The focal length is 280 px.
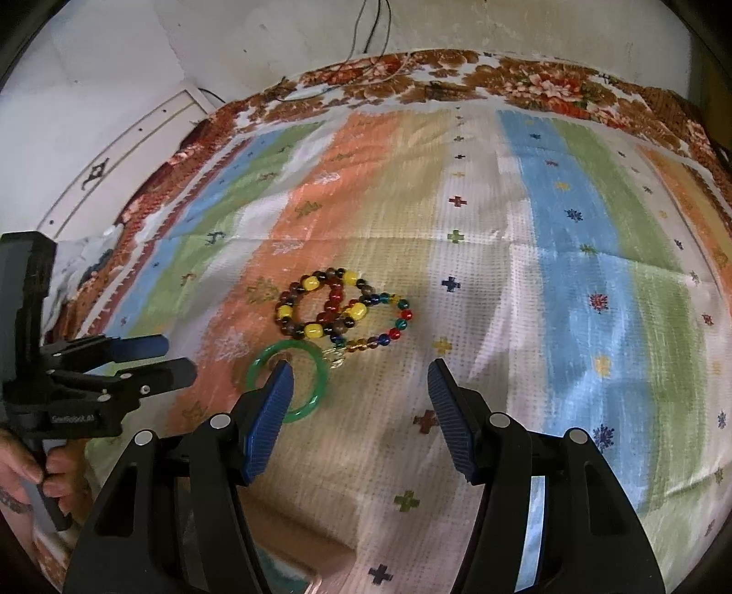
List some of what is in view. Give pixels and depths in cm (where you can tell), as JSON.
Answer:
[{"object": "striped cloth", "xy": [572, 274], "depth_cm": 20.8}, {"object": "floral blanket", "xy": [527, 82]}, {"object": "bangle", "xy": [256, 365]}]

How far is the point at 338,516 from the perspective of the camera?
14.8 centimetres

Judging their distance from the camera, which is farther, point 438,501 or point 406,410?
point 406,410

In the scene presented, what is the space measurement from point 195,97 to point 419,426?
55.98 inches

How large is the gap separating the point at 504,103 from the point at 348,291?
56.6 centimetres

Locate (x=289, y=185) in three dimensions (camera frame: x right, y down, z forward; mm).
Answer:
(-119, -179, 407)

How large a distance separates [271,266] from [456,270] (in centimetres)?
20.0

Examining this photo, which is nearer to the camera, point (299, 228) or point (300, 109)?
point (299, 228)

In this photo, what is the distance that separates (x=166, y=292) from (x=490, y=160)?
494mm

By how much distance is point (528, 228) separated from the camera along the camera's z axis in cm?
24.6

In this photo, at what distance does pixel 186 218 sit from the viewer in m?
0.452

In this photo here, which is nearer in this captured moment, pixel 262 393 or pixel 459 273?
pixel 262 393

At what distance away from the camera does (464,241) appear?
256 millimetres

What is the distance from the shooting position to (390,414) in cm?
18.8

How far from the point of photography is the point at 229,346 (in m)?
0.254

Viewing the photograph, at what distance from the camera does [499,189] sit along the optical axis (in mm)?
286

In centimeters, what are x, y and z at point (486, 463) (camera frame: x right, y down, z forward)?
(3.3, 4.5, 6.2)

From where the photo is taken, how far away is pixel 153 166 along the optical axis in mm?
740
